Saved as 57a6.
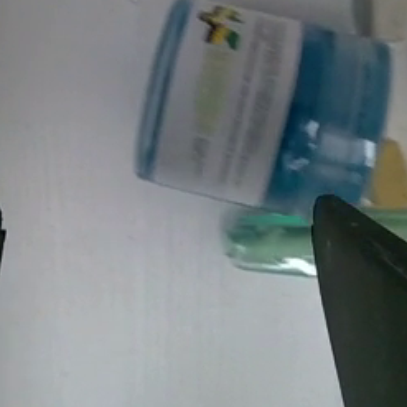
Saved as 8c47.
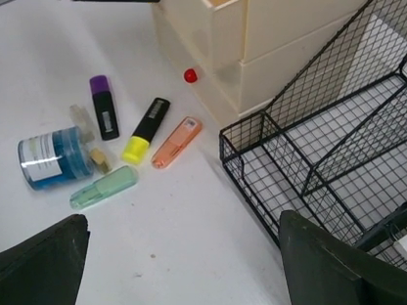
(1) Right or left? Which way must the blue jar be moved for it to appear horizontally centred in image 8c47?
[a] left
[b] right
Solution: [b]
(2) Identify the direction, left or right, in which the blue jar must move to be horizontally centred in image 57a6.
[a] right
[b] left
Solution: [b]
